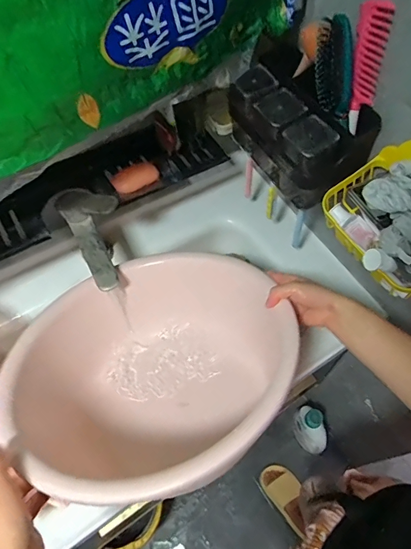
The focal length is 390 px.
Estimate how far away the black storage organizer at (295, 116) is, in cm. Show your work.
Edges: (251, 64), (357, 170)
Actual span ≈ 23.3 cm
Span in the image = √((357 - 251)² + (170 - 64)²) = 150 px
Distance = focal length · actual span / span in the image = 390 · 23.3 / 150 = 60.6 cm
